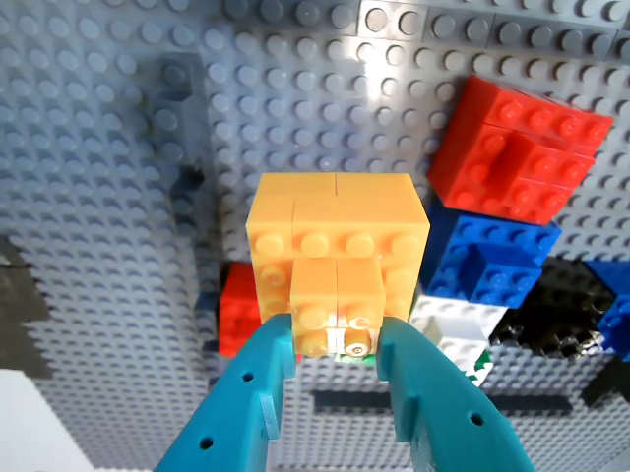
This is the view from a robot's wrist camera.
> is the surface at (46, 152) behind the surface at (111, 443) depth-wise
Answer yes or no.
no
